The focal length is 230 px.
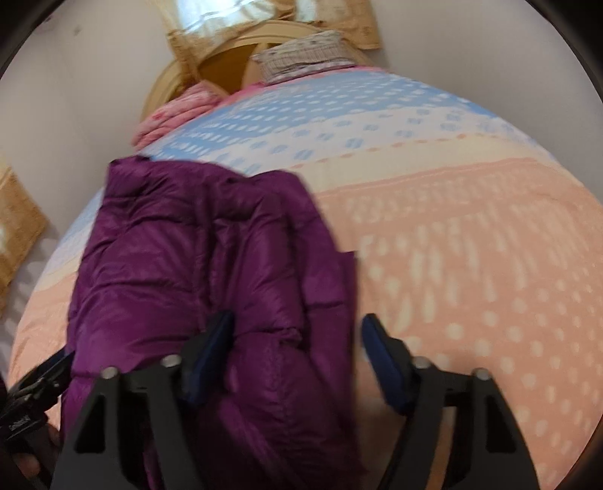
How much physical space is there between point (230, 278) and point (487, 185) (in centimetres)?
23.0

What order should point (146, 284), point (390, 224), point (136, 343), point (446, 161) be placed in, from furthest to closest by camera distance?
point (446, 161) → point (390, 224) → point (146, 284) → point (136, 343)

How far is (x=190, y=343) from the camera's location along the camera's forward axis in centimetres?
8.1

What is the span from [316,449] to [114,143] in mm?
2509

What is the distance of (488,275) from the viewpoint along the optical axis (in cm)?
10.3

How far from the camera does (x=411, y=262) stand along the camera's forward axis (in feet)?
0.43

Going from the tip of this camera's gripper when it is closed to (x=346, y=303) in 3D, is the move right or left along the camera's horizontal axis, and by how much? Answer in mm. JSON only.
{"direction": "right", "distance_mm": 26}

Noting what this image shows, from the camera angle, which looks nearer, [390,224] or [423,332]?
[423,332]

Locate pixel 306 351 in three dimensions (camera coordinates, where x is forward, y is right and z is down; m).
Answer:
(0.099, 0.005, 0.042)

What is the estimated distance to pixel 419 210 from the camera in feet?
0.52

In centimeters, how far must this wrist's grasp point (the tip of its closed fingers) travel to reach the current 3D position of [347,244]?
6.7

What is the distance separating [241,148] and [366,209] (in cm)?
28.4

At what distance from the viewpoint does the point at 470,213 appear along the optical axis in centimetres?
14.0

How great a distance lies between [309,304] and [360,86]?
2.140ft

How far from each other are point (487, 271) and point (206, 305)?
169mm

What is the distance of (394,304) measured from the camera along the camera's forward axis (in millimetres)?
117

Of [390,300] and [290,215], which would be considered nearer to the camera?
[390,300]

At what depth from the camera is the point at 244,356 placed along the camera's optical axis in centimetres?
9.4

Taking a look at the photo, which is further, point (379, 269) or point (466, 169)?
point (466, 169)

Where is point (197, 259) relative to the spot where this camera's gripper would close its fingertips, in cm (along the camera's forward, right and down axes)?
(0.2, -6.0, -3.6)

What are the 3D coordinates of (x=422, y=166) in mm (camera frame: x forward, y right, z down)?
(196, 129, -93)

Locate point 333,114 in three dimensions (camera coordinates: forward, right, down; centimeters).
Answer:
(36.6, 7.1, -26.3)

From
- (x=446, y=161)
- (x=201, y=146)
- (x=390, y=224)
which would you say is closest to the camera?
(x=390, y=224)

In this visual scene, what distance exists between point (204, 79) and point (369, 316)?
1.83 meters

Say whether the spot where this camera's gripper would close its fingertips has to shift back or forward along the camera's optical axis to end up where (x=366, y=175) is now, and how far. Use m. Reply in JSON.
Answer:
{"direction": "forward", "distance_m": 0.084}

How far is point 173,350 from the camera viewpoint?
95 mm

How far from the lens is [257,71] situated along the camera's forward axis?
1186 millimetres
